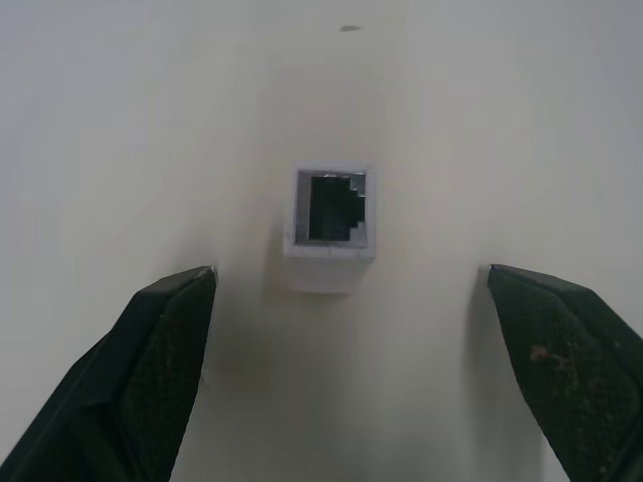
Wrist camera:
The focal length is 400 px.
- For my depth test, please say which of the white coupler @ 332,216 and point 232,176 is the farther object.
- Looks like point 232,176.
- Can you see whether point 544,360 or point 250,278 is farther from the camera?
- Point 250,278, it's more distant.
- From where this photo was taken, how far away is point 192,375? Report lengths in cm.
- It's about 8 cm away.
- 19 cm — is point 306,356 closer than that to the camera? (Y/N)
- Y
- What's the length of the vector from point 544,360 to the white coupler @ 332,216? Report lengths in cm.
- 5 cm or so.
